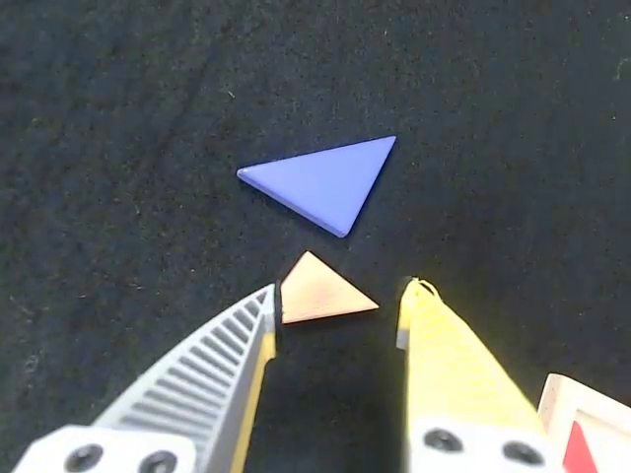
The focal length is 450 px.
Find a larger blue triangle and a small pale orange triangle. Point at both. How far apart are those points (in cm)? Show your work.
Larger blue triangle: at (320, 182), depth ≈ 17.8 cm
Small pale orange triangle: at (320, 294), depth ≈ 17.5 cm
Gap in the image plane ≈ 4.4 cm
Depth gap = 17.8 - 17.5 = 0.3 cm
Distance = sqrt(gap in the image plane^2 + depth gap^2) = sqrt(4.4^2 + 0.3^2) = 4.4 cm
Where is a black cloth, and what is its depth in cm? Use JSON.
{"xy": [118, 118], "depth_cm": 17.0}
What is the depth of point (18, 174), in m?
0.157
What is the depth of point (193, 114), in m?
0.178
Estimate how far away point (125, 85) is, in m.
0.173
